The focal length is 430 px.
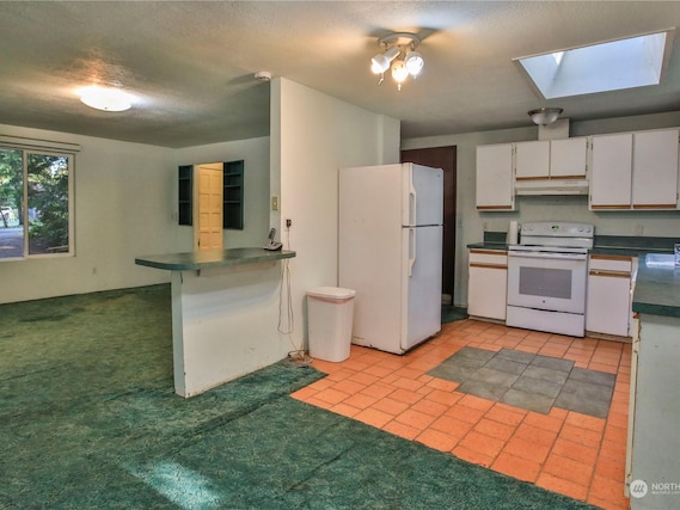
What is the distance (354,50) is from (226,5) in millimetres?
904

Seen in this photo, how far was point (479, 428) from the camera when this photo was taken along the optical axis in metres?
2.48

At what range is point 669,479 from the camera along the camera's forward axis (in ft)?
5.41

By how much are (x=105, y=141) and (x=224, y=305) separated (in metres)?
4.59

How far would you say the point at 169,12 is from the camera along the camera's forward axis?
2.25m

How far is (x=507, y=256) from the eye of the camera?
185 inches

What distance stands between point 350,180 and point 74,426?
9.12 feet

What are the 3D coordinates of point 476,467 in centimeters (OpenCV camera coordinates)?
(66, 103, 208)

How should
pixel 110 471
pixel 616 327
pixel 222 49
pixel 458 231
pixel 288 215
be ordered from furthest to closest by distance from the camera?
pixel 458 231 > pixel 616 327 > pixel 288 215 > pixel 222 49 > pixel 110 471

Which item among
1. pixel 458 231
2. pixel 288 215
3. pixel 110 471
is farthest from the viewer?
pixel 458 231

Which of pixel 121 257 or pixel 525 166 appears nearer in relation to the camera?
pixel 525 166

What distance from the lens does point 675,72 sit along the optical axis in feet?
10.2

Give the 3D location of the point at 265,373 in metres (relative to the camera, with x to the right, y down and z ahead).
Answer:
(-0.57, 0.91, 3.29)

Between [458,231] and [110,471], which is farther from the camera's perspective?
[458,231]

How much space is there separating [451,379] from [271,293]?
60.6 inches

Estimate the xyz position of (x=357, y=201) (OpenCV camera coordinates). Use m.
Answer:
(0.16, -0.49, 3.91)

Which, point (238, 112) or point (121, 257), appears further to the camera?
point (121, 257)

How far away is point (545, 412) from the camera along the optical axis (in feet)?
8.83

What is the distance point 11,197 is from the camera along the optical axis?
5412 mm

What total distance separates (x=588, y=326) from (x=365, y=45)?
3476mm

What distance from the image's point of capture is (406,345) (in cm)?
374

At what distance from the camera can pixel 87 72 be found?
326 centimetres

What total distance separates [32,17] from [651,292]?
342 centimetres
